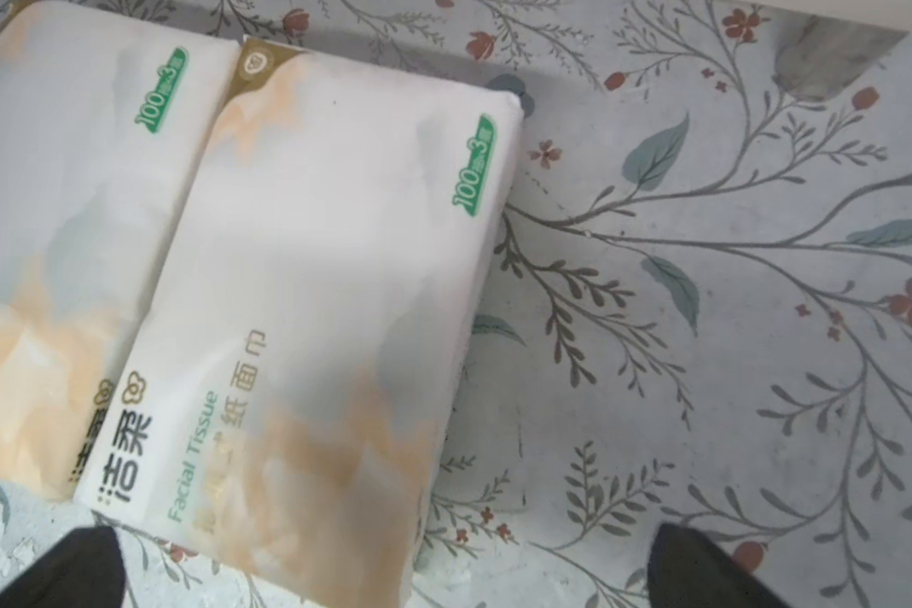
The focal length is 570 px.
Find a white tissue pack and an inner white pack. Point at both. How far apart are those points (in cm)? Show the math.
White tissue pack: pixel (1, 314), depth ≈ 16.1 cm
Inner white pack: pixel (268, 442), depth ≈ 14.3 cm
Offset across the image ≈ 8.4 cm
Depth offset = 16.1 − 14.3 = 1.8 cm
Distance = √(offset across the image² + depth offset²) = √(8.4² + 1.8²) = 8.6 cm
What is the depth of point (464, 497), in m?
0.190
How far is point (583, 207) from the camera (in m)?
0.209
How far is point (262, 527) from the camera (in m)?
0.139
